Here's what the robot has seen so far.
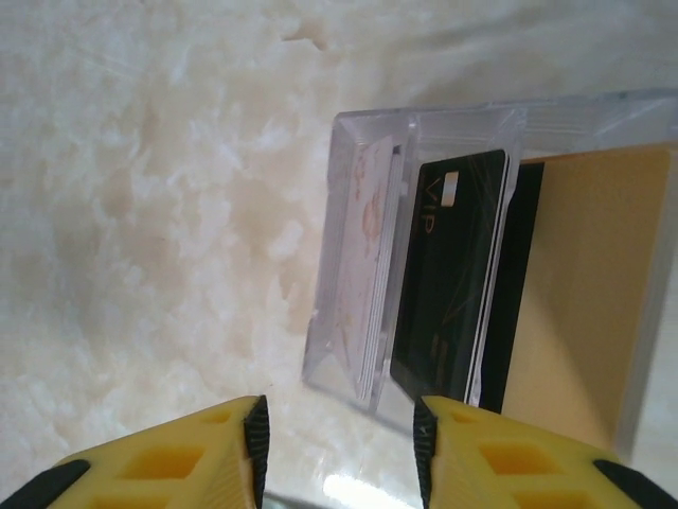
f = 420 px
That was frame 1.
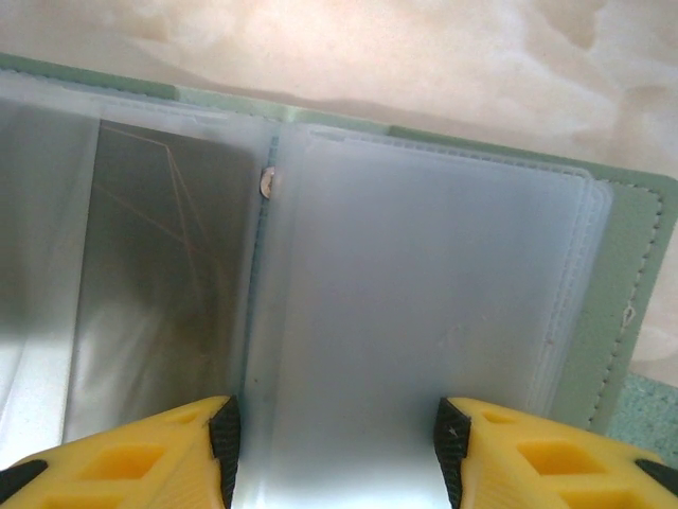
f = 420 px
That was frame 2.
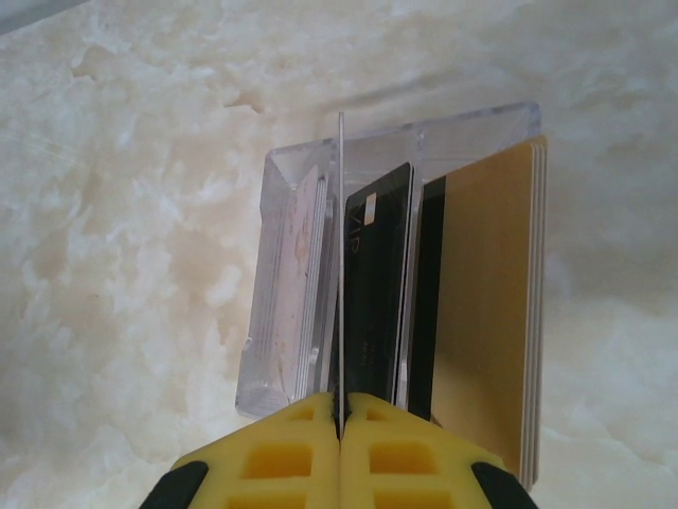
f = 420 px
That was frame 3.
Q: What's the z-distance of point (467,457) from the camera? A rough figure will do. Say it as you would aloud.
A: Six centimetres.
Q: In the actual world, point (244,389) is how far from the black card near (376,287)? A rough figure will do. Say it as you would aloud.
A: Seven centimetres.
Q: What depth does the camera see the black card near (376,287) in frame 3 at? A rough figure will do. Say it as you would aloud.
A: Thirteen centimetres.
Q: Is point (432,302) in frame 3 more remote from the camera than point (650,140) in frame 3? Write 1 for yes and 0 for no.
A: 0
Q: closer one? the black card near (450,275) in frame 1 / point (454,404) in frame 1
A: Point (454,404) in frame 1.
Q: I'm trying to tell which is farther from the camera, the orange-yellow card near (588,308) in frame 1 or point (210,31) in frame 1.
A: Point (210,31) in frame 1.
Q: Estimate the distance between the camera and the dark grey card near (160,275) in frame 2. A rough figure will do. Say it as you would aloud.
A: Nine centimetres.
